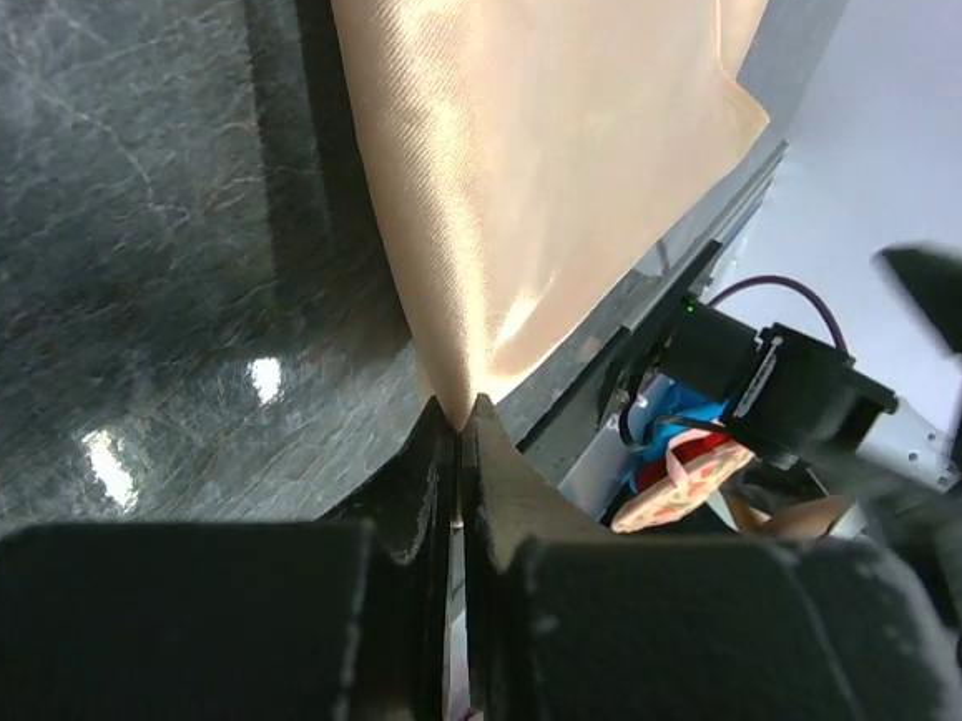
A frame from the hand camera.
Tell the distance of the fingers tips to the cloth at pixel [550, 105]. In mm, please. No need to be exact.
Roughly 75 mm.
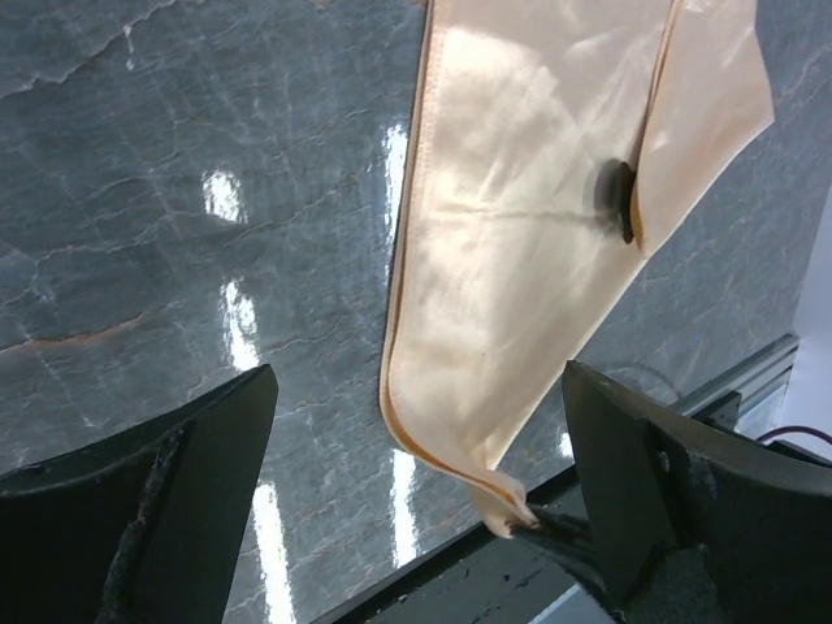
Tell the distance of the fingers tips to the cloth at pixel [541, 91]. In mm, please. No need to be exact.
Roughly 185 mm.
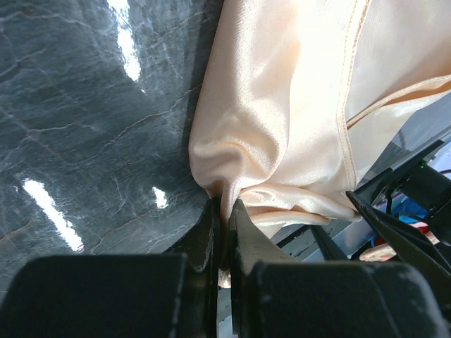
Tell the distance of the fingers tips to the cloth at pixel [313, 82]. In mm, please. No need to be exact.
Roughly 82 mm.
